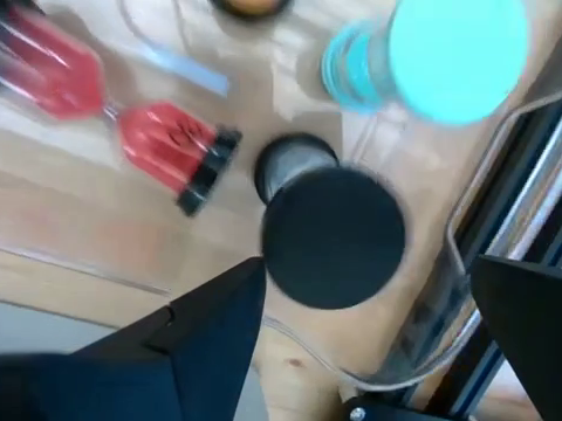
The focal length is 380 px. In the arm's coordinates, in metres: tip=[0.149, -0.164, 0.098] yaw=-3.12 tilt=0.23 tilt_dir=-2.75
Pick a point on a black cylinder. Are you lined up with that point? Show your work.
Black cylinder: at (331, 234)
Where the gripper would land: (361, 255)
Offset right in the picture ≈ -0.009 m
Offset up in the picture ≈ 0.007 m
Picture right, in the arm's axes = (cos(yaw), sin(yaw)) = (cos(-3.12), sin(-3.12)) = (-1.000, -0.022)
Picture up, in the arm's axes = (-sin(yaw), cos(yaw)) = (0.022, -1.000)
Move = offset right × picture right + offset up × picture up = -0.009 × (-1.000, -0.022) + 0.007 × (0.022, -1.000) = (0.009, -0.007) m
Target = tip + move = (0.149, -0.164) + (0.009, -0.007) = (0.158, -0.171) m
Distance to move = √(0.009² + (-0.007)²) = 0.011 m
Lined up (within 0.02 m)? 0.011 < 0.02, so yes
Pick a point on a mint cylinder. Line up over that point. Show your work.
Mint cylinder: at (451, 59)
Where the gripper would land: (361, 255)
Offset right in the picture ≈ 0.023 m
Offset up in the picture ≈ 0.059 m
Picture right, in the arm's axes = (cos(yaw), sin(yaw)) = (cos(-3.12), sin(-3.12)) = (-1.000, -0.022)
Picture up, in the arm's axes = (-sin(yaw), cos(yaw)) = (0.022, -1.000)
Move = offset right × picture right + offset up × picture up = 0.023 × (-1.000, -0.022) + 0.059 × (0.022, -1.000) = (-0.022, -0.060) m
Target = tip + move = (0.149, -0.164) + (-0.022, -0.060) = (0.127, -0.224) m
Distance to move = √((-0.022)² + (-0.060)²) = 0.064 m
Lined up before moving (within 0.02 m)? 0.064 ≥ 0.02, so no
